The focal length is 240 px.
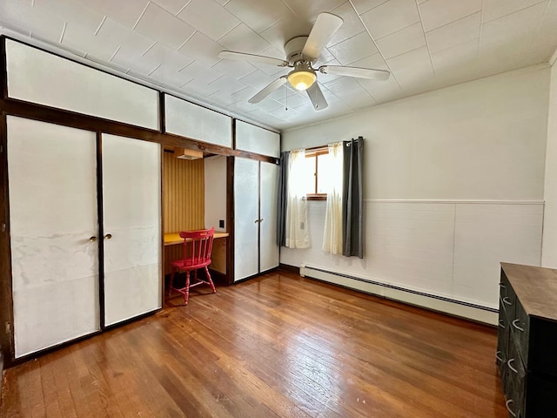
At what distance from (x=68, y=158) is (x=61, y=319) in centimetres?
144

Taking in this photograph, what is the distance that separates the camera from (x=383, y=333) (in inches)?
94.0

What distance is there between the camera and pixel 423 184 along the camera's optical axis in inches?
117

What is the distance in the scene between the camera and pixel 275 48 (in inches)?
81.2

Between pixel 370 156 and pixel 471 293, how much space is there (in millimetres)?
2055

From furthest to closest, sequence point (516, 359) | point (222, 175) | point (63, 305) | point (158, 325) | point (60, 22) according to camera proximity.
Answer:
point (222, 175) > point (158, 325) > point (63, 305) > point (60, 22) > point (516, 359)

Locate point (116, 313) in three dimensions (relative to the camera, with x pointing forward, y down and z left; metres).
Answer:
(2.47, 1.09, 1.69)

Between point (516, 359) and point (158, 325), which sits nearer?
point (516, 359)

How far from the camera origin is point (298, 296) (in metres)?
3.33

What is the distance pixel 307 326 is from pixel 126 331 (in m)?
1.87

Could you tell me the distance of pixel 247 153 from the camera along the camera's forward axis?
3871 millimetres

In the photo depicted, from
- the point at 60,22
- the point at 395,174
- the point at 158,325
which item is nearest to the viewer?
the point at 60,22

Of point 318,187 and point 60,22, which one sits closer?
point 60,22

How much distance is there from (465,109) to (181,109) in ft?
11.0

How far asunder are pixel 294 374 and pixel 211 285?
1936mm

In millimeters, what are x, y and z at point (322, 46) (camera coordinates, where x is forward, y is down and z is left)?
(1677, -1152, -312)

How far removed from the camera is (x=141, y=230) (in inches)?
105

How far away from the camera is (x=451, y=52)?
83.4 inches

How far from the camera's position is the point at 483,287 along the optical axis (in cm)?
258

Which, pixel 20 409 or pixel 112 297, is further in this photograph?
pixel 112 297

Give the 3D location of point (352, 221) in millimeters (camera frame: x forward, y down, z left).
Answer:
(3488, 186, -1098)

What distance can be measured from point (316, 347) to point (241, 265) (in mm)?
1975

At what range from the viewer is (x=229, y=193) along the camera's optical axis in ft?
12.2
